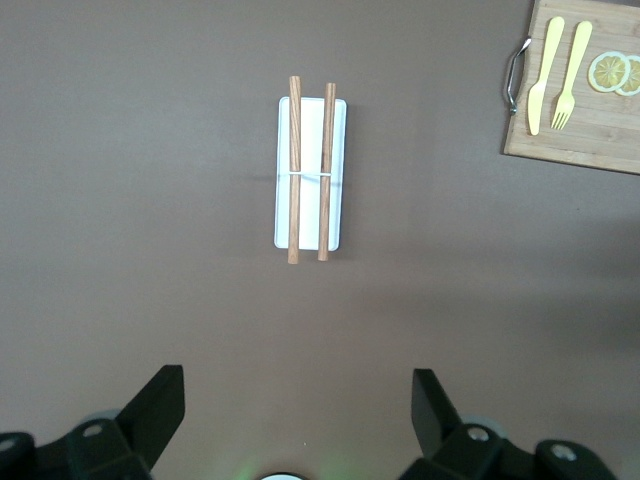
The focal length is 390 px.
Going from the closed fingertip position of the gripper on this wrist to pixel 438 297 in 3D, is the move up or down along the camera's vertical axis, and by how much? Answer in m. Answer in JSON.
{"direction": "down", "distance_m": 0.029}

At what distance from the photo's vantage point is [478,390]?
69.0cm

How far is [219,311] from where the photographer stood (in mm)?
667

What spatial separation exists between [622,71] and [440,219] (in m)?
0.355

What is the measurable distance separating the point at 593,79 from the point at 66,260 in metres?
0.903

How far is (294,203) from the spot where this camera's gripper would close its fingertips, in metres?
0.379

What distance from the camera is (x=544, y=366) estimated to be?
0.684 m

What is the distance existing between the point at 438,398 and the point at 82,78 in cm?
71.3

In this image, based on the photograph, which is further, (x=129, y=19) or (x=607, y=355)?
(x=607, y=355)

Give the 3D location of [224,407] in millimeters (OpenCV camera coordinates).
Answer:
(-177, 293, 693)

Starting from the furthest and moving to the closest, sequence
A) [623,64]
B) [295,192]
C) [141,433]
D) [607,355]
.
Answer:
[607,355] → [623,64] → [295,192] → [141,433]

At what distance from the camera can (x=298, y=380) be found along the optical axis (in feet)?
2.251

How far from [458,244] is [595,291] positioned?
257 millimetres

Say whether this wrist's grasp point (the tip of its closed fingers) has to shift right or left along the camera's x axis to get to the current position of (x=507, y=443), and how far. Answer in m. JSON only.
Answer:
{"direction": "right", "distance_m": 0.063}

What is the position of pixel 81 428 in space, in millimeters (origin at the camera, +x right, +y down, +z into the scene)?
(-69, 52, 109)

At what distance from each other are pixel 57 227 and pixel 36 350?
22.5 centimetres

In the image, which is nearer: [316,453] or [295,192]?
[295,192]

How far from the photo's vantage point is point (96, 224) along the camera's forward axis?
2.113ft

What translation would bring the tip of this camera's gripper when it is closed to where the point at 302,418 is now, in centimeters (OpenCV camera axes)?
(-2.7, 25.2, 53.2)

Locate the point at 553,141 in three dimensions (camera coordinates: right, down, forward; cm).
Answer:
(36.7, -16.4, 61.2)

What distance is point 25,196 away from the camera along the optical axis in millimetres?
636

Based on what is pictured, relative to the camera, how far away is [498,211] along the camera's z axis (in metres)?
0.644

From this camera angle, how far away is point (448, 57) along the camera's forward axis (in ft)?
1.995

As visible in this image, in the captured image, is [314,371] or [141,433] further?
[314,371]

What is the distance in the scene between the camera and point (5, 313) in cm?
66.6

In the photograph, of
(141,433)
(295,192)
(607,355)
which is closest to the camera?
(141,433)

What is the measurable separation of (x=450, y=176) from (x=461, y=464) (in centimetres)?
59.0
